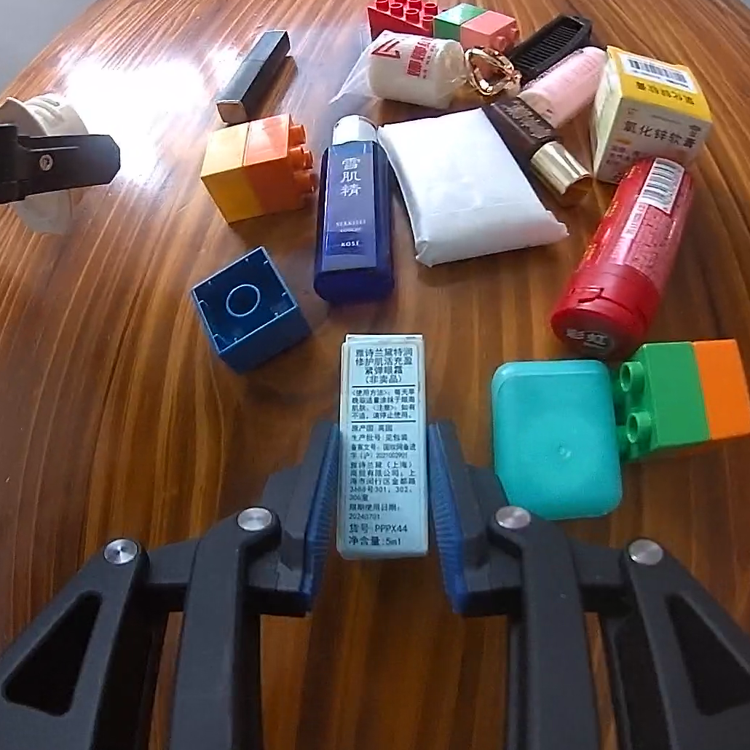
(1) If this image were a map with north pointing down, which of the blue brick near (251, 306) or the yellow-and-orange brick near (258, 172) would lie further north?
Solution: the blue brick
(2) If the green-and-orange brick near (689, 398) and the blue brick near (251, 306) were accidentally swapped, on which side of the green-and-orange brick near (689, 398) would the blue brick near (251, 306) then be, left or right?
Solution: right
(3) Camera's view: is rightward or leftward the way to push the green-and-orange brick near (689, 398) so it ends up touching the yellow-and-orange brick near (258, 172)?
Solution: leftward
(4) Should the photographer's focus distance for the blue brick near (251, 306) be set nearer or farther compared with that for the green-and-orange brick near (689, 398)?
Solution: farther
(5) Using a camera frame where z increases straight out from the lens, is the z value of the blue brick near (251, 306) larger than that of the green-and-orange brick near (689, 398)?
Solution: yes
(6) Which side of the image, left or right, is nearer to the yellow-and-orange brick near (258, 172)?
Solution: left
